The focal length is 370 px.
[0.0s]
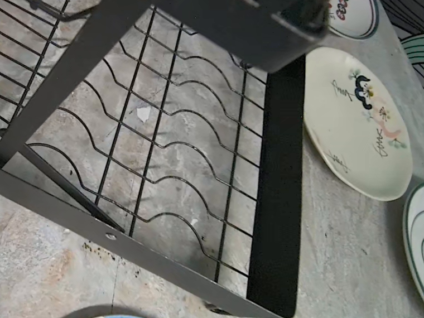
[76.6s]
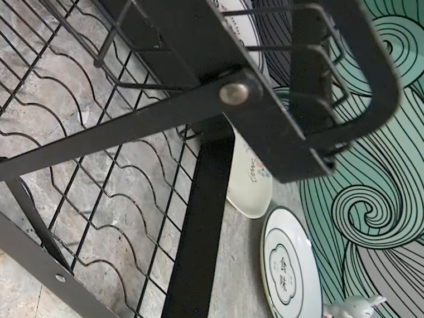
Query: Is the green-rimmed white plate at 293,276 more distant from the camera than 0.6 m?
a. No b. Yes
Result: b
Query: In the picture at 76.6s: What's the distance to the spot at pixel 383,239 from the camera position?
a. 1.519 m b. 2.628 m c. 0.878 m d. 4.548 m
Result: c
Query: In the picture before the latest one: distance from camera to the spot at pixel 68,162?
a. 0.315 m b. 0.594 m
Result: a
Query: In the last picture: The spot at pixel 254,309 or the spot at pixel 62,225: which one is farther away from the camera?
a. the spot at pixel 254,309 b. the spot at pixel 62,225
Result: a
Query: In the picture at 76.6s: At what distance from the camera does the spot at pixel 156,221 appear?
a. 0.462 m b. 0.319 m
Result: a
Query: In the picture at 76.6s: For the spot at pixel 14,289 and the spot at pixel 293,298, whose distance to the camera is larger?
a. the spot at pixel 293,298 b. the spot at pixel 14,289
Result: a
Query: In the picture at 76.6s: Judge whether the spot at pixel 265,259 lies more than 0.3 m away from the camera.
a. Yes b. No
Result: a
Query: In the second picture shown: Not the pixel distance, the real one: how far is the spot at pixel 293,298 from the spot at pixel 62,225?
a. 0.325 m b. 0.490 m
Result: b
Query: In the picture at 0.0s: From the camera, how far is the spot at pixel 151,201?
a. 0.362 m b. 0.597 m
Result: a
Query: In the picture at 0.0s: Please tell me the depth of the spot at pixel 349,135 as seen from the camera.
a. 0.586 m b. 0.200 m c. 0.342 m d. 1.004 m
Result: a
